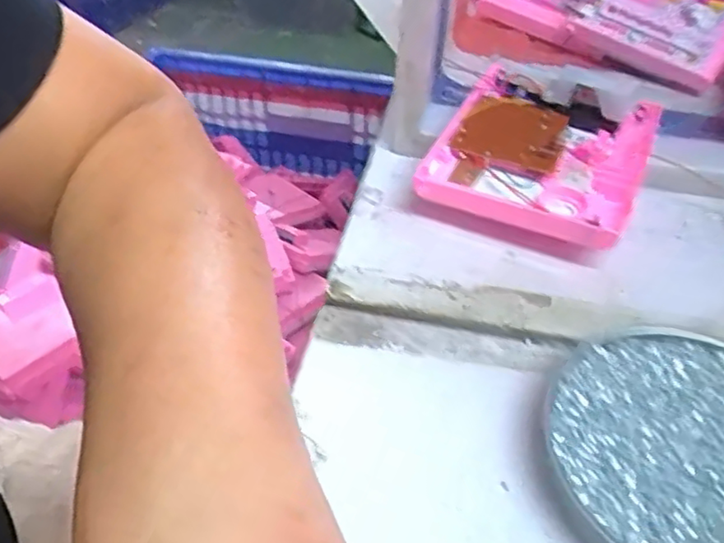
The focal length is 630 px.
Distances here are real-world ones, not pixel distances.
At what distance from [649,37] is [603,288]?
0.27 m

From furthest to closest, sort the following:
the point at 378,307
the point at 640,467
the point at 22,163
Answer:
1. the point at 378,307
2. the point at 640,467
3. the point at 22,163

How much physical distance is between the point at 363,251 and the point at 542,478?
174mm

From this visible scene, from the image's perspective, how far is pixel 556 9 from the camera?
588 mm

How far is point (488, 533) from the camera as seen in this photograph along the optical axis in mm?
287

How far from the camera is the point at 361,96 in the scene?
1.10 m

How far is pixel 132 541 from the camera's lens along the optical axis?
130 mm

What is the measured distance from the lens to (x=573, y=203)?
409 mm

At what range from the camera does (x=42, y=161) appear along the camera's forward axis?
0.23m

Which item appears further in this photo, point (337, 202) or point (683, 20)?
point (337, 202)

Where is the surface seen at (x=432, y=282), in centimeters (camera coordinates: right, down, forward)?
(4.3, 0.7, 38.4)

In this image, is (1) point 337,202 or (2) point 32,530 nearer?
(2) point 32,530

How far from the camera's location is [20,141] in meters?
0.23

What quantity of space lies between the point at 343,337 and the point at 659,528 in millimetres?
183

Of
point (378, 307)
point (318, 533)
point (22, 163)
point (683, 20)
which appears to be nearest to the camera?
point (318, 533)

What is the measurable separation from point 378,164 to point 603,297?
7.75 inches

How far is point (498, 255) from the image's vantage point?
40.2 cm

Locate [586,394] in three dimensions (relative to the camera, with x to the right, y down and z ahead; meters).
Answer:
(0.111, 0.061, 0.310)

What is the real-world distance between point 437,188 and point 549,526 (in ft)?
0.68

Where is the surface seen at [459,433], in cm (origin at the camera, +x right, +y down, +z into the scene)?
(5.0, 8.3, 31.9)

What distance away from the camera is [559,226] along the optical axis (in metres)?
0.38

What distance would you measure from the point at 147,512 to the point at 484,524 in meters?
0.20

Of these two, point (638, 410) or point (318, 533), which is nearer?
point (318, 533)
